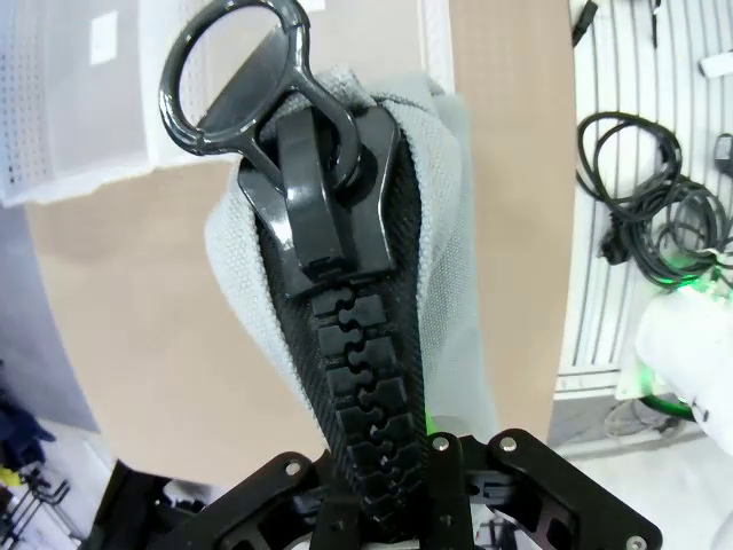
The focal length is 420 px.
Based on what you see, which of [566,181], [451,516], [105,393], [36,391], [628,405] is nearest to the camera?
[451,516]

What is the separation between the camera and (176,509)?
143.5 centimetres

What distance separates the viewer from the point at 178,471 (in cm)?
50.5

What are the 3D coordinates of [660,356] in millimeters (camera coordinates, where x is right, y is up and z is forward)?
(393, -101, 460)

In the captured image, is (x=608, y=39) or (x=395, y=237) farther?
(x=608, y=39)

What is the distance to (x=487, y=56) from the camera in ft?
0.96

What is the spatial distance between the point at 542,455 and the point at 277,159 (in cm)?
9.8

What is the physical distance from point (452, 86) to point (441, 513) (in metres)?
0.31

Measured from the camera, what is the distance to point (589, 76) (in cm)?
40.0

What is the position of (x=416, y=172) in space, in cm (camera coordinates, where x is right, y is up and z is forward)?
(1.0, 2.4, 8.9)

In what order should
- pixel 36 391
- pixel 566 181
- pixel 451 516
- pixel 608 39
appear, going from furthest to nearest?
pixel 36 391, pixel 608 39, pixel 566 181, pixel 451 516

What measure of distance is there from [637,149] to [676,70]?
12.9 centimetres

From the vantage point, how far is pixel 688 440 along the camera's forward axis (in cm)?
136.8

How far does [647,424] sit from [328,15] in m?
1.86

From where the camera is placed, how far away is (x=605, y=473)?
54.76 inches

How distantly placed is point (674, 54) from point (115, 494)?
2.12m

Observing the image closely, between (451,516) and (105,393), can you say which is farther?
(105,393)

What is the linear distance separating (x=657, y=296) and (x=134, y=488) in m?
1.89

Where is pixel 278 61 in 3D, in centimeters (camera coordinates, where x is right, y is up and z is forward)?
(-2.0, 4.8, 8.1)

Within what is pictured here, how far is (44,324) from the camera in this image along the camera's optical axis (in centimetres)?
158.5

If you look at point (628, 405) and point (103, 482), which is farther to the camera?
point (103, 482)

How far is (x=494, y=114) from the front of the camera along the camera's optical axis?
31.0cm

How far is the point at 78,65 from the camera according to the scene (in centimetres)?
31.0
